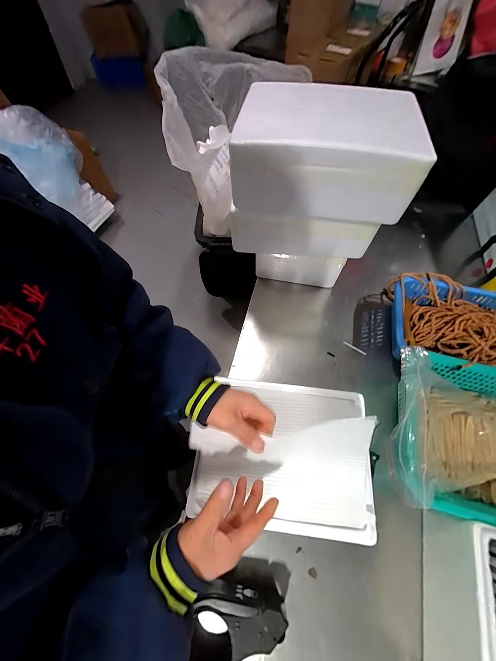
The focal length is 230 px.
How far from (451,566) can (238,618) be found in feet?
1.04

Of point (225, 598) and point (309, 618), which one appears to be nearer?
point (225, 598)

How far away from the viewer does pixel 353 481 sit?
0.36 metres

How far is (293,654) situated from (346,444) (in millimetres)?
338

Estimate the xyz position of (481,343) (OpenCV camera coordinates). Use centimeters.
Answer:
(46.3, 2.7, 46.5)

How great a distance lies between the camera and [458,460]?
42.0cm

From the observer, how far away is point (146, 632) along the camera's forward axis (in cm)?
19.9

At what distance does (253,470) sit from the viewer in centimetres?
38.3

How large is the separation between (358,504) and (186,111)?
55.42 inches

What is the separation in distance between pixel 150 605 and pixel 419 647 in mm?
440

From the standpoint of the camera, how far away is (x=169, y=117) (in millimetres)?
777

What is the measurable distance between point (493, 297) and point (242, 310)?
1085 millimetres

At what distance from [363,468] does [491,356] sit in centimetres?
36.3

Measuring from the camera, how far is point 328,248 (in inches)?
19.49

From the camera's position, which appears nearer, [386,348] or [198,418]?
[198,418]

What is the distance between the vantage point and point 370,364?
22.11 inches

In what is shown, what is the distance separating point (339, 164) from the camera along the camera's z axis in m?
0.35

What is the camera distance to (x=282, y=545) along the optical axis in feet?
1.36

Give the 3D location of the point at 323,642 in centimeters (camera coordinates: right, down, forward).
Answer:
(12.0, 49.5, 37.2)

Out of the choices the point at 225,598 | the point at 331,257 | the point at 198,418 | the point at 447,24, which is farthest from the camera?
the point at 447,24

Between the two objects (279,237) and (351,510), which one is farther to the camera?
(279,237)

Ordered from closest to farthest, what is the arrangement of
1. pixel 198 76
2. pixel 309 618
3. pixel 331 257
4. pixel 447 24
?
pixel 309 618 < pixel 331 257 < pixel 198 76 < pixel 447 24

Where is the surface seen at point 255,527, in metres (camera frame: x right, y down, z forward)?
(0.009, 0.230, 0.274)
